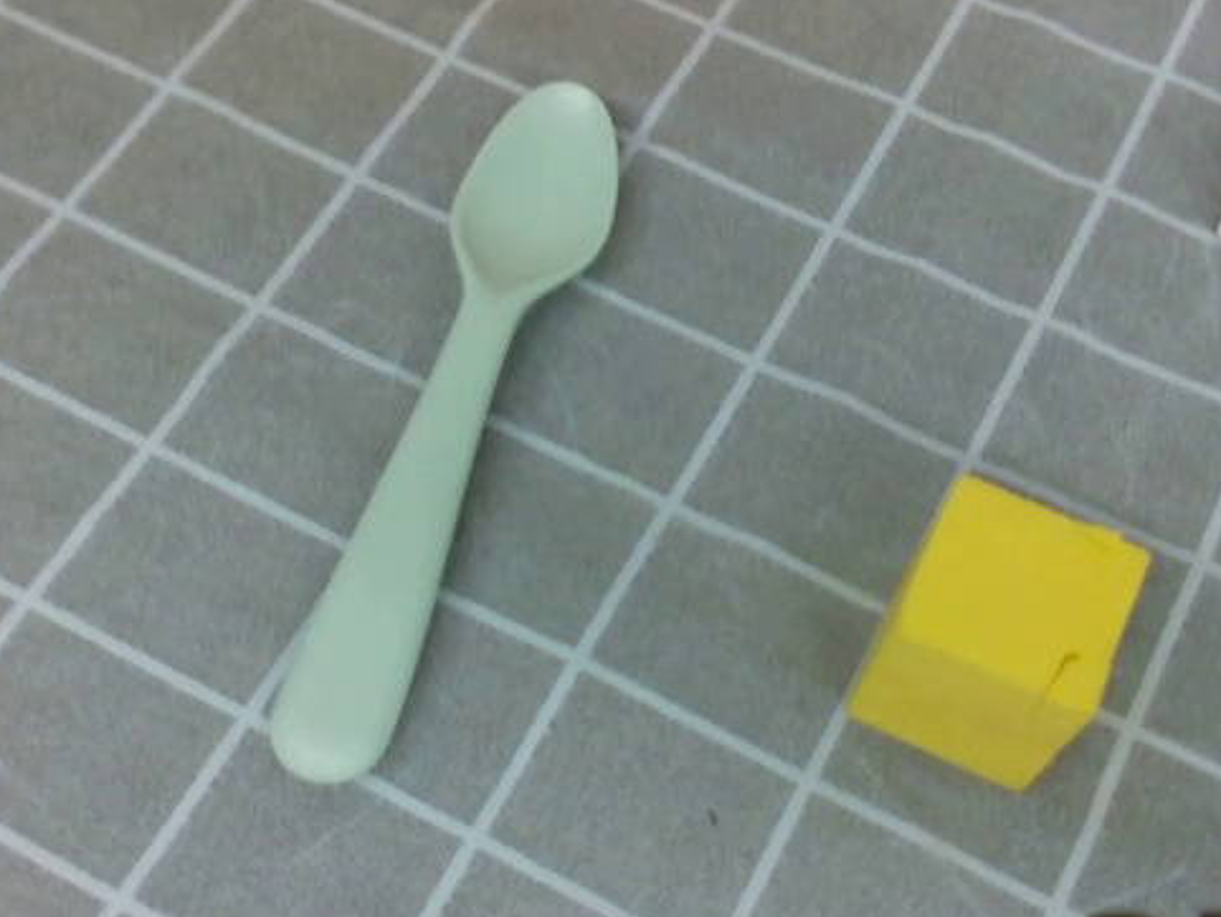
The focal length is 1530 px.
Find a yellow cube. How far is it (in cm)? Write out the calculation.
Pixel: (986, 672)
Endpoints: (948, 761), (1060, 511)
Size in the image = √((1060 − 948)² + (761 − 511)²) = 274 px
Actual size ≈ 4.9 cm
Depth = focal length × actual size / size in the image = 1530 × 4.9 / 274 = 27.4 cm
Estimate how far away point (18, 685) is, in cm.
28.3
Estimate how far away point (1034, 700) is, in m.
0.254
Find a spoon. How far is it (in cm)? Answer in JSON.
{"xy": [535, 203], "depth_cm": 32.8}
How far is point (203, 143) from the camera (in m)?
0.336
